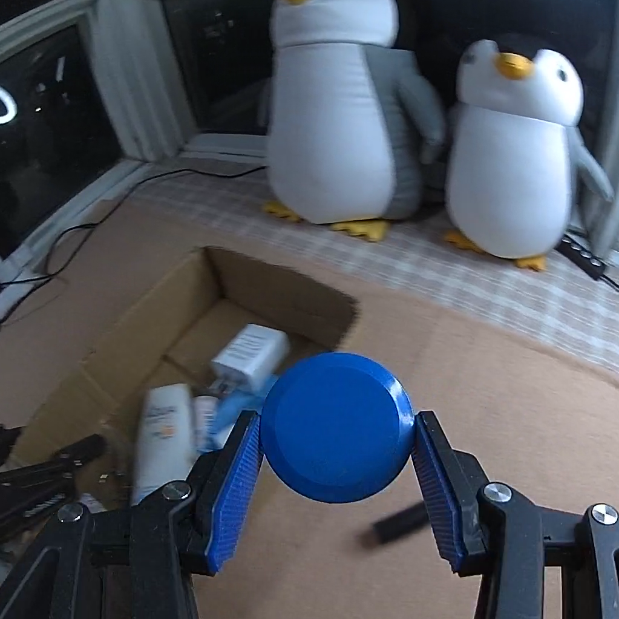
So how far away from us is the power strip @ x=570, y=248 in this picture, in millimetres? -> 327 mm
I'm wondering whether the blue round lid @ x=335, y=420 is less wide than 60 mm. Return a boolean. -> True
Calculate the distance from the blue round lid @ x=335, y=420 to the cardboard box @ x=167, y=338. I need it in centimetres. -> 24.3 cm
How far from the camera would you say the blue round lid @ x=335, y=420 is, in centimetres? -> 11.0 cm
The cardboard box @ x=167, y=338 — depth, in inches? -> 11.9 in
